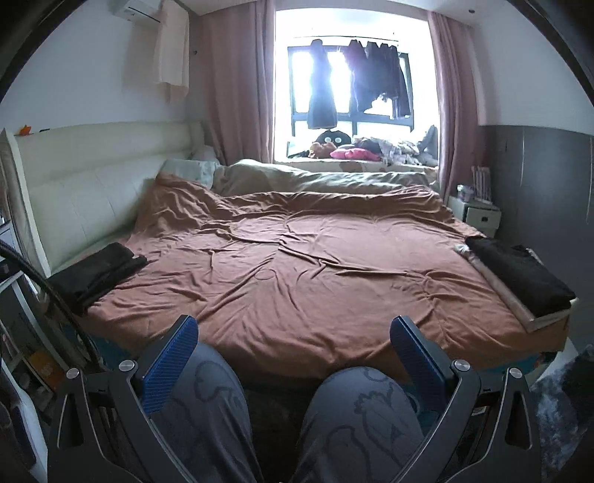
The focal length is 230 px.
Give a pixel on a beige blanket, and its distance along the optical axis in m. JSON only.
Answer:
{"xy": [297, 178], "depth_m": 1.447}

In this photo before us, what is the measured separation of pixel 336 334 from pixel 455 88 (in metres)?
2.085

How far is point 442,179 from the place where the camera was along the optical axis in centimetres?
158.5

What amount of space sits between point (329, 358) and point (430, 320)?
0.250 metres

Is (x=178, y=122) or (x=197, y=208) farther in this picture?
(x=178, y=122)

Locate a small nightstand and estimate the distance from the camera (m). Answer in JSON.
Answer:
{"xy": [479, 216], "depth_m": 1.331}

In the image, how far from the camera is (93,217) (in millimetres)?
767

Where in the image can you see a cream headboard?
[85, 186]

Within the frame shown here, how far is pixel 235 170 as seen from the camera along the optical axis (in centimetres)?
143.3

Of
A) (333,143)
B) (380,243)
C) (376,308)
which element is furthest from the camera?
(333,143)

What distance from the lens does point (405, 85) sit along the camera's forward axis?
5.360ft

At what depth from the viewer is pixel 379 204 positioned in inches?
43.86

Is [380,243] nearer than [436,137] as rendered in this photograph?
Yes

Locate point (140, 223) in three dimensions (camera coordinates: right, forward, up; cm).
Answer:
(-78.8, 102.9, 13.9)

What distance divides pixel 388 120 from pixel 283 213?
182.4 centimetres

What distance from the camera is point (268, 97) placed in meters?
1.570

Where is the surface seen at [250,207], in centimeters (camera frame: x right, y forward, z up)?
(-22.2, 119.5, 21.8)

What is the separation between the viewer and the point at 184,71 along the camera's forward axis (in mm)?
1246

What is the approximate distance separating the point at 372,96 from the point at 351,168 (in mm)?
810

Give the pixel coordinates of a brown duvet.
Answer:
[304,268]

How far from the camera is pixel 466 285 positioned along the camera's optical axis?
1.730ft
